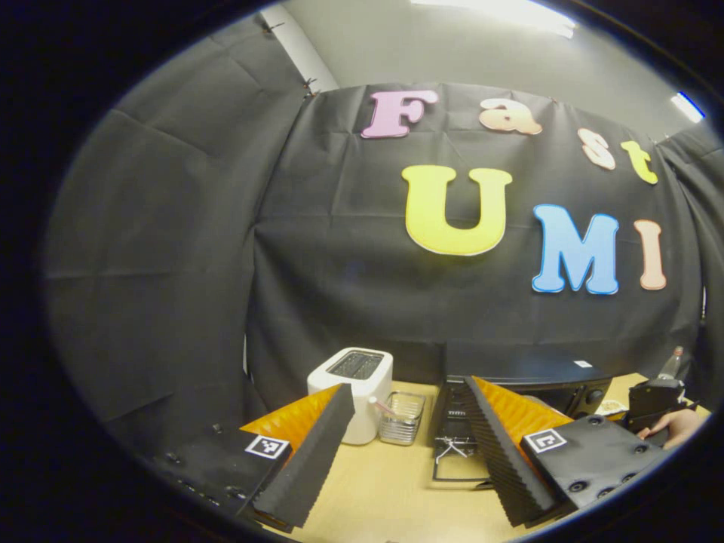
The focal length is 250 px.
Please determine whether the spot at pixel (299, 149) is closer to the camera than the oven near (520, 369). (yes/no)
no
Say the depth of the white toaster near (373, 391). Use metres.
Its depth is about 0.376 m.
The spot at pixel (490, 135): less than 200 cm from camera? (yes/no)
yes
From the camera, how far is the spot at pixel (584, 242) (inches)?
About 20.8 in from the camera.
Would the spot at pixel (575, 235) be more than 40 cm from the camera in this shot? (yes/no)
yes
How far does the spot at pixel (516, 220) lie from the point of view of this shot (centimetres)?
Roughly 61.0 cm.
